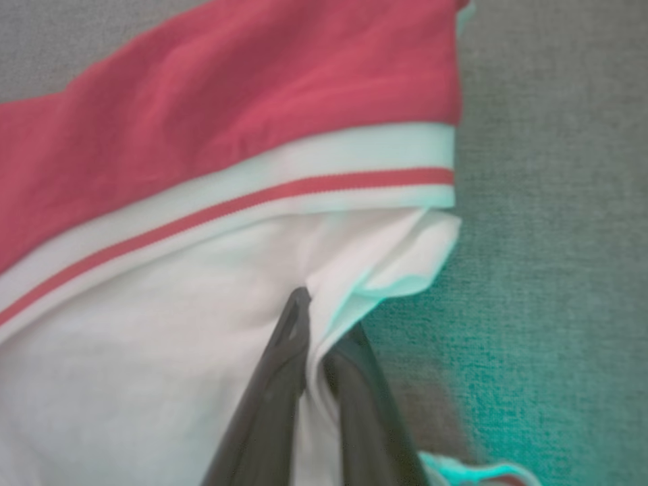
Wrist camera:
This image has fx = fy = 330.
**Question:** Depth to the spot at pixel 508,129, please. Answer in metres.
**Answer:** 0.103

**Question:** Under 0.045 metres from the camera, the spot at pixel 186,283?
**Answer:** no

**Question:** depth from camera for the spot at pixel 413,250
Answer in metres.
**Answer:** 0.079

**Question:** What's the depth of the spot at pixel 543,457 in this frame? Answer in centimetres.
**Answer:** 8.2

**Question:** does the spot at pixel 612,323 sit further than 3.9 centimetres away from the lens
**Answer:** yes

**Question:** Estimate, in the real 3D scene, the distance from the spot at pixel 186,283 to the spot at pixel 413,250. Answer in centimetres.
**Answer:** 6.4

